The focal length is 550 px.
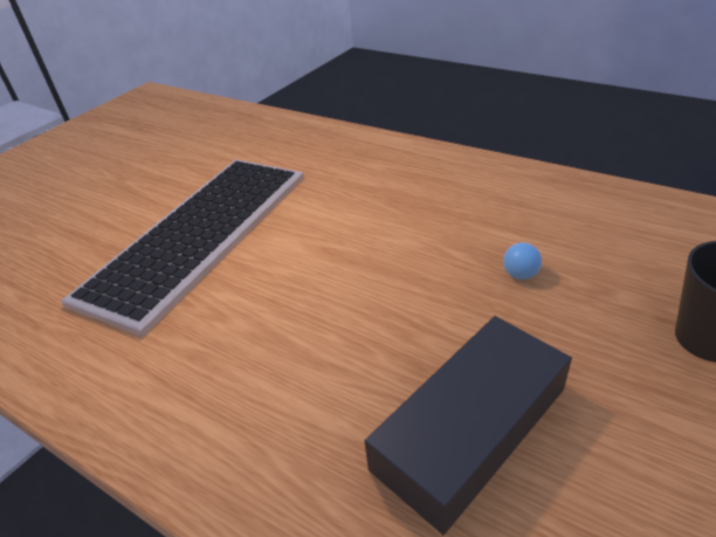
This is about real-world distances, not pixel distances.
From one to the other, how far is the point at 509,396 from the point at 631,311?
8.57 inches

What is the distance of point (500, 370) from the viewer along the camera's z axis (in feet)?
1.58

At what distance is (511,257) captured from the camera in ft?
2.03

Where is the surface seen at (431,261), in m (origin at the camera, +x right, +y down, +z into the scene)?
(0.091, -0.009, 0.678)

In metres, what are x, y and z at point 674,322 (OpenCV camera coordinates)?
(0.332, 0.056, 0.571)

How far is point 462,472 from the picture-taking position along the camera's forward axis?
16.25 inches

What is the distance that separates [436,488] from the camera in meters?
0.41

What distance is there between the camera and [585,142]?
105.57 inches

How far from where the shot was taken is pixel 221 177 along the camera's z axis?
846mm

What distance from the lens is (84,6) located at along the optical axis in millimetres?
2343

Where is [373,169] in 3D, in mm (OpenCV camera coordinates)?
(25, -157, 860)

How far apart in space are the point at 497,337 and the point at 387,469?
16.2cm

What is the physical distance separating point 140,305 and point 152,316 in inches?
0.94

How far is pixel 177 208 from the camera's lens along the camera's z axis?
78.7 cm

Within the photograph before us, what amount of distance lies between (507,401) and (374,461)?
121 mm

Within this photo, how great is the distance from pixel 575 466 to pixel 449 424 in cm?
11.7

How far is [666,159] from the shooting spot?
2500 millimetres
